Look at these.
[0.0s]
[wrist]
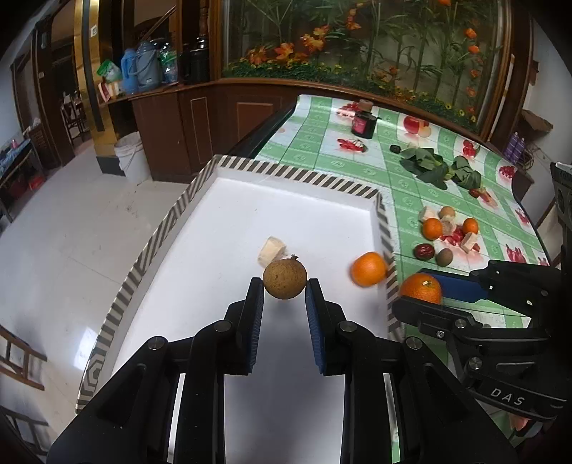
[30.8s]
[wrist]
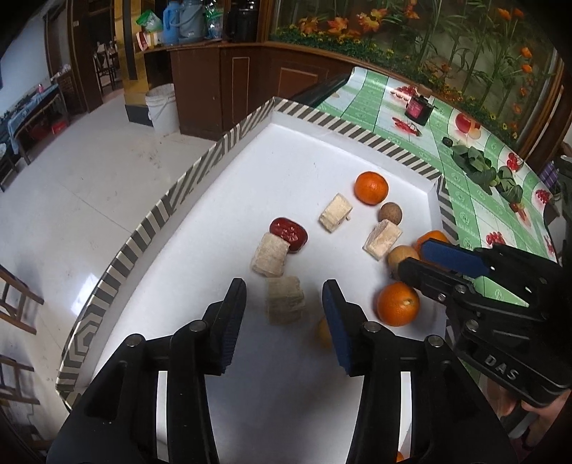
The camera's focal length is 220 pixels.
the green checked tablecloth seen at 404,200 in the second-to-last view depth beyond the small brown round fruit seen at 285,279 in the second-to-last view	20.2 centimetres
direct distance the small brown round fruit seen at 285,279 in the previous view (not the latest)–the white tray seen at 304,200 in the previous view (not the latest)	18.5 centimetres
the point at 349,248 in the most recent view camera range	16.9 centimetres
